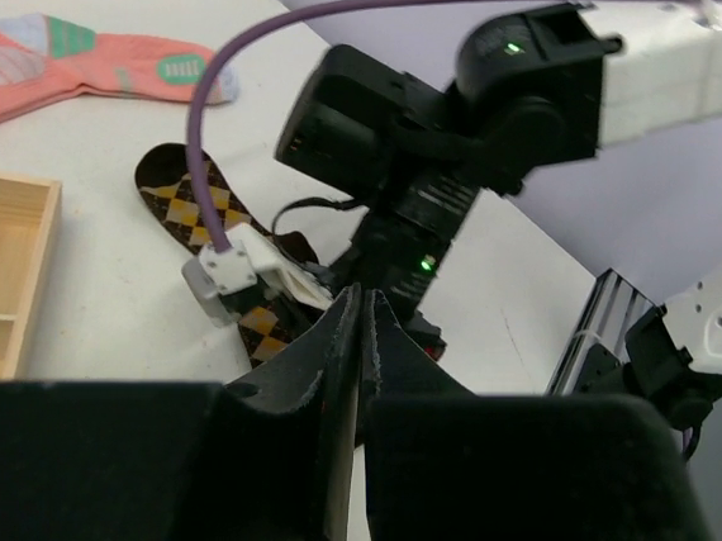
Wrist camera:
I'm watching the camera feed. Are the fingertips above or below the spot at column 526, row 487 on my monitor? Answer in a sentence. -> In the picture, the fingertips are above the spot at column 526, row 487.
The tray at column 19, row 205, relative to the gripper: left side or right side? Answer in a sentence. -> Compared with the jaws, the tray is off to the left.
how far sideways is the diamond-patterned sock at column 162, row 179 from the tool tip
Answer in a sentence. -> The side-to-side move that centers the gripper on the diamond-patterned sock at column 162, row 179 is 18.6 cm to the left.
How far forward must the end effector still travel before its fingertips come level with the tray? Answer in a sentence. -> The forward offset of the tray from the gripper's fingertips along the tool axis is 15.4 cm.
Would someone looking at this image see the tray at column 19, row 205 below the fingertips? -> No.
